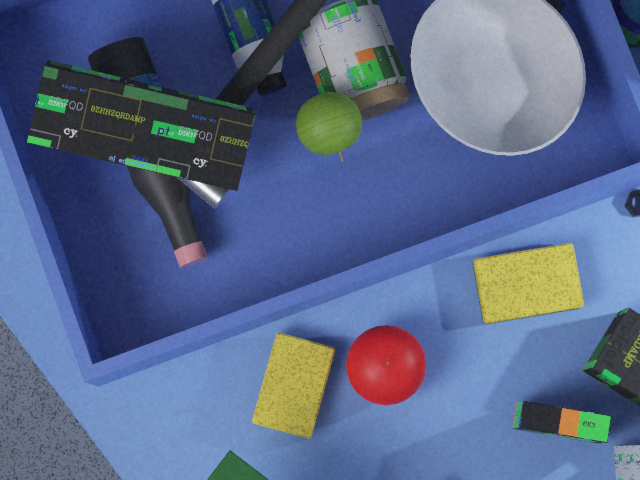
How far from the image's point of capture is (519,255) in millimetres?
1946

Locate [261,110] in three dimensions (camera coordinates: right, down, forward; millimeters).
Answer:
(-60, -132, 1987)

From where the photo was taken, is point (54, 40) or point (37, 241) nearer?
point (37, 241)

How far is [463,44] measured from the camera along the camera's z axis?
193.3 cm

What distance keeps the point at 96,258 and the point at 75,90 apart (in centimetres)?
22.6

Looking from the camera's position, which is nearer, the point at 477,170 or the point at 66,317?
the point at 66,317

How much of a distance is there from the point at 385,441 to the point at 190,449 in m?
0.196

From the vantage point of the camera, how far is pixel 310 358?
193.5 cm

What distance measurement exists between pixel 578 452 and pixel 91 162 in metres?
0.573

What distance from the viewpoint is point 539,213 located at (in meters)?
1.857

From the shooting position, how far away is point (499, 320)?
6.365 ft

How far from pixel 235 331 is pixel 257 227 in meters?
0.123

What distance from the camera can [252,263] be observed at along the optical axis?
197.0 cm

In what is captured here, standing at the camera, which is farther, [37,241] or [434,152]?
[434,152]

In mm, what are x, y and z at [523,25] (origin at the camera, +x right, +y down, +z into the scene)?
(203, -214, 1943)

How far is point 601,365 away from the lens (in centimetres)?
188.9

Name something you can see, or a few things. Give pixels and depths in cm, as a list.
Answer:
- sponge (293, 385): 193.3 cm
- box (561, 422): 187.9 cm

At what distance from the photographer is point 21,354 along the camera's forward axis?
287.3cm
